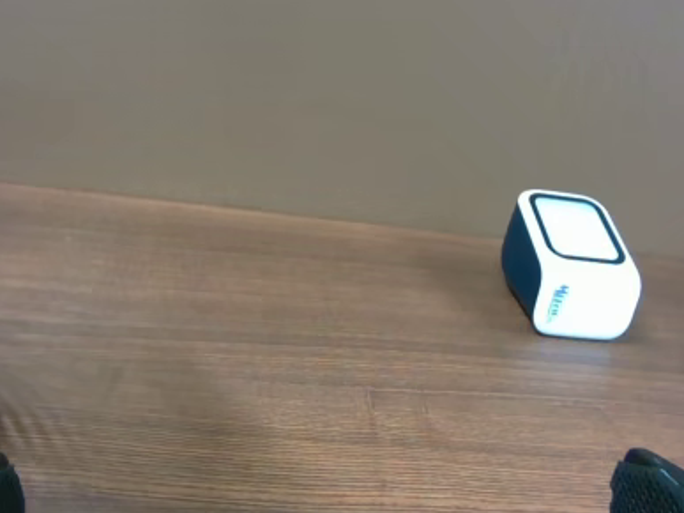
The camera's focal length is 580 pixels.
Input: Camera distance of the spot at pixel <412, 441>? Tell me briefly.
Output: I'd estimate 355 millimeters.
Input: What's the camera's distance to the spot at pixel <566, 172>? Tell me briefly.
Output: Depth: 636 millimeters.
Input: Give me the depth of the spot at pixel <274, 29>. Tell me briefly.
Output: Depth: 541 millimeters.
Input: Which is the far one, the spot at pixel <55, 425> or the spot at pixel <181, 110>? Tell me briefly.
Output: The spot at pixel <181, 110> sits farther back.
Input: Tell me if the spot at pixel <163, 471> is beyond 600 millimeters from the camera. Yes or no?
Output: no
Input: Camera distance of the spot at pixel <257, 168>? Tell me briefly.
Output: Roughly 606 millimeters from the viewpoint.
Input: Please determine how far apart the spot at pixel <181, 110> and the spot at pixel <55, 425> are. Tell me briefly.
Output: Roughly 349 millimeters in a straight line.
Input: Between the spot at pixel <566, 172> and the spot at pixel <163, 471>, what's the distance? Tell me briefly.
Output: I get 520 millimeters.
